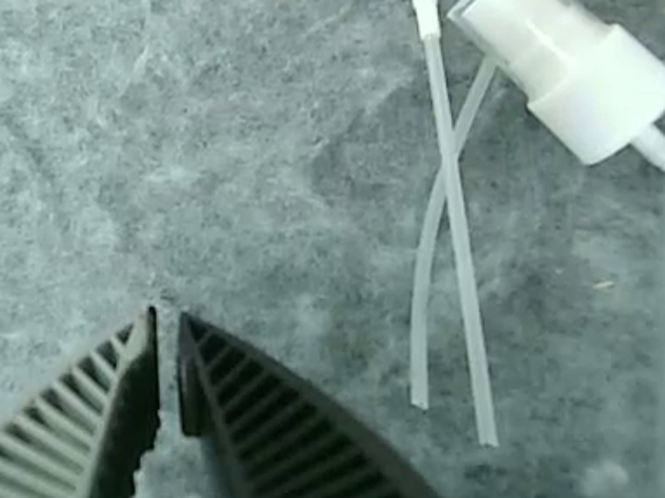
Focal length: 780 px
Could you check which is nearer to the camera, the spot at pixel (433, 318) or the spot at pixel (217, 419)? The spot at pixel (217, 419).
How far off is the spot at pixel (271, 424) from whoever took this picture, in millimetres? Around 105 mm.
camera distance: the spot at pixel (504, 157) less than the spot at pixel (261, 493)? No.
